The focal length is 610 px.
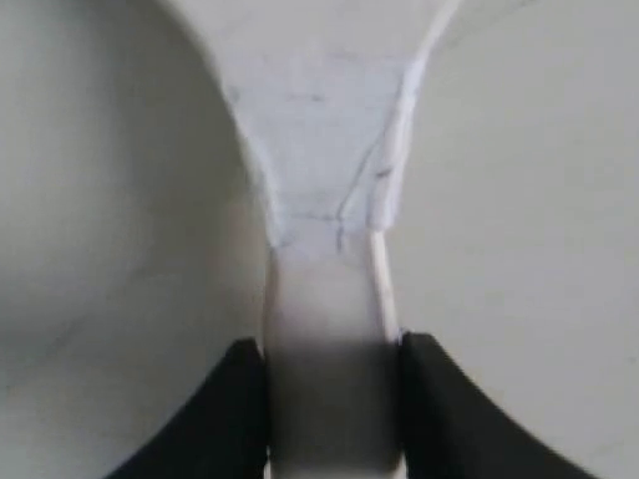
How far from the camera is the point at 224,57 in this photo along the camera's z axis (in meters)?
0.09

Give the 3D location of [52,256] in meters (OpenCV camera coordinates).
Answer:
(-0.058, 0.004, 0.135)

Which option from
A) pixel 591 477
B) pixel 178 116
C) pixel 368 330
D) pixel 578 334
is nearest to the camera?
pixel 591 477

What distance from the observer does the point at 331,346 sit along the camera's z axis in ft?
0.33

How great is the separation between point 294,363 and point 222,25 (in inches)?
2.13

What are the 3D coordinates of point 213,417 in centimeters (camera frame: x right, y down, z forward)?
(-1.5, 2.5, 8.8)

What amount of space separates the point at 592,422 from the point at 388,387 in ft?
0.26

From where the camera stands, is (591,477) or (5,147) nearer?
(591,477)

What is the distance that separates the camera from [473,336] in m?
0.14

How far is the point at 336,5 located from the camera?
0.297 ft

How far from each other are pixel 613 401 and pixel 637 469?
2.3 cm

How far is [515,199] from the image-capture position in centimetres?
13.1

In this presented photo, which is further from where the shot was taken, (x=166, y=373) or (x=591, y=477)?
(x=166, y=373)

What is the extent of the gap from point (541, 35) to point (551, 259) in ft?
0.16

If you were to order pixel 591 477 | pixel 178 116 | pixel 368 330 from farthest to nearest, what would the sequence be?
pixel 178 116, pixel 368 330, pixel 591 477

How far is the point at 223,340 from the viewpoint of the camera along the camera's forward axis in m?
0.14

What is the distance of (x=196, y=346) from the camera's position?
145mm

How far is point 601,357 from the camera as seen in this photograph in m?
0.15

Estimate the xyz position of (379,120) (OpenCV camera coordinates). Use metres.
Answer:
(0.010, -0.019, 0.097)

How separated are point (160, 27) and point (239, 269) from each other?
5.3 centimetres

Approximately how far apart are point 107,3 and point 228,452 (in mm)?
84

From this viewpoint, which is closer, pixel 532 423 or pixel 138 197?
pixel 138 197

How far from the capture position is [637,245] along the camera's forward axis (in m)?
0.14
